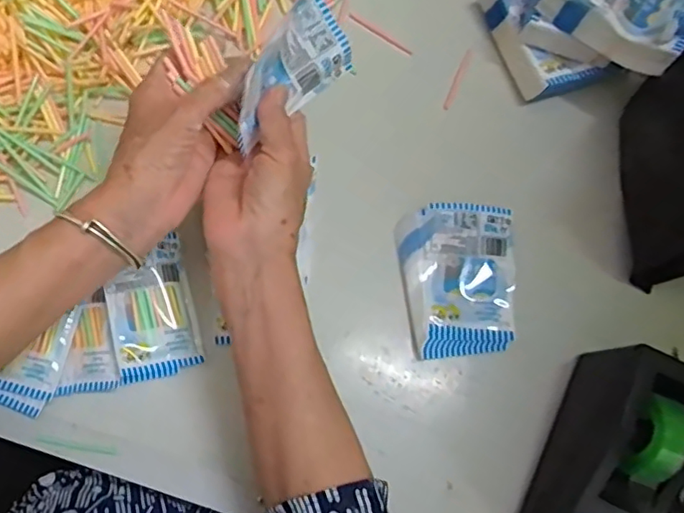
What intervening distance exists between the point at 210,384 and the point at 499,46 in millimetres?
373

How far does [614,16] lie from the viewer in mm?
472

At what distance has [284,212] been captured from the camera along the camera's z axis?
33.8cm

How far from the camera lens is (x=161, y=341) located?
0.391 metres

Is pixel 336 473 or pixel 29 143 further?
pixel 29 143

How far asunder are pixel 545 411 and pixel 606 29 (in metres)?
0.288

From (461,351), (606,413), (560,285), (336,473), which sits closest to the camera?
(336,473)

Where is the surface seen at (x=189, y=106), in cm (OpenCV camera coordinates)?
(-9.3, -9.0, 33.6)

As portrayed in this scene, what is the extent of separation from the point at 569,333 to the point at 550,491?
0.418 ft

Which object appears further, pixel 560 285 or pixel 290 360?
pixel 560 285

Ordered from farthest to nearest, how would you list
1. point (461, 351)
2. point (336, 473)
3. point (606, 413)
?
point (461, 351)
point (606, 413)
point (336, 473)

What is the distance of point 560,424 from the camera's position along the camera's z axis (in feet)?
1.445

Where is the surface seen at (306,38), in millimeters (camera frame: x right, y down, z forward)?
(-27, -143, 386)

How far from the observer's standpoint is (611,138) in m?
0.521

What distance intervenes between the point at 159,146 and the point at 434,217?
230mm

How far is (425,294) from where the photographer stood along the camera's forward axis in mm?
452

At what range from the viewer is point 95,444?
0.379m

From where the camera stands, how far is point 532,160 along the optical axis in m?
0.516

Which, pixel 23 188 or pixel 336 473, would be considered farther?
pixel 23 188

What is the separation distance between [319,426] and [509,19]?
38.0 centimetres

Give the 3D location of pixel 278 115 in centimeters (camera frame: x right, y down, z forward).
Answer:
(-4.4, -9.0, 37.0)

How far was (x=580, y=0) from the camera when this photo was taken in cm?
47.5

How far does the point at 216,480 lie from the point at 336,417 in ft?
0.410
